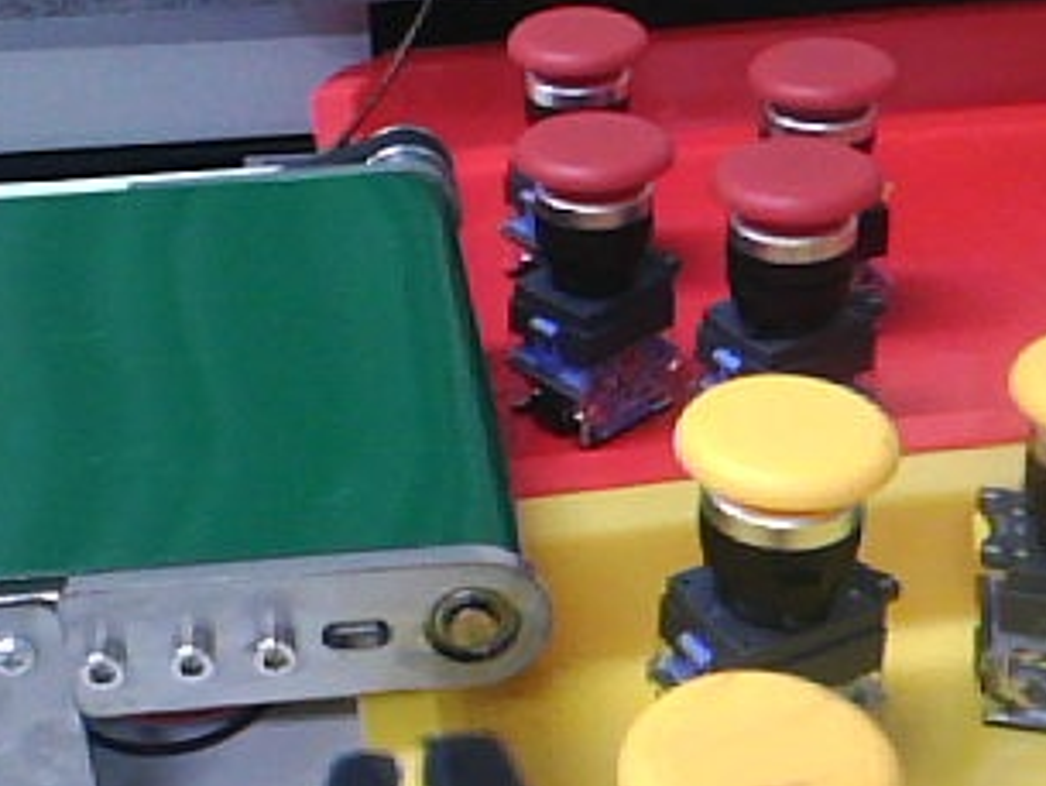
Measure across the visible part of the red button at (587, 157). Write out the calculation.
Actual span ≈ 3.7 cm
Edge pixels: (512, 157), (670, 157)
Span in pixels = 670 - 512 = 158 px
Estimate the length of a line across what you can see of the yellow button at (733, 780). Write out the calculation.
Actual span ≈ 3.7 cm
Edge pixels: (619, 780), (900, 780)
Span in pixels = 900 - 619 = 281 px
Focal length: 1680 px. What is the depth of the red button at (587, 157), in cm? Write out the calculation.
Depth = focal length × actual span / span in pixels = 1680 × 3.7 / 158 = 39.3 cm
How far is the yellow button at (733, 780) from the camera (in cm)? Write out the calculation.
Depth = focal length × actual span / span in pixels = 1680 × 3.7 / 281 = 22.1 cm
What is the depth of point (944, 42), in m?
0.572
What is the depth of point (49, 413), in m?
0.324
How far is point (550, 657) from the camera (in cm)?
35.3
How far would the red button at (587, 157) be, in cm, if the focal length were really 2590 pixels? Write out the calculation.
Depth = focal length × actual span / span in pixels = 2590 × 3.7 / 158 = 60.7 cm
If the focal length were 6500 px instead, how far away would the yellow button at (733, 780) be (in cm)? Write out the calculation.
Depth = focal length × actual span / span in pixels = 6500 × 3.7 / 281 = 85.6 cm
